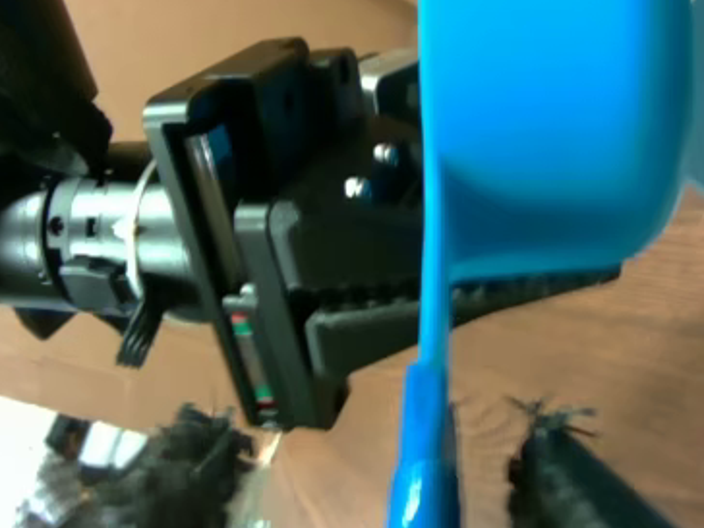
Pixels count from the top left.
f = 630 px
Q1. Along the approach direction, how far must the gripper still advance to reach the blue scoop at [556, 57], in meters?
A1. Estimated 0.03 meters.

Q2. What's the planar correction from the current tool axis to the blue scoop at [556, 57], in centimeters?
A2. Go 3 centimeters right and 5 centimeters up.

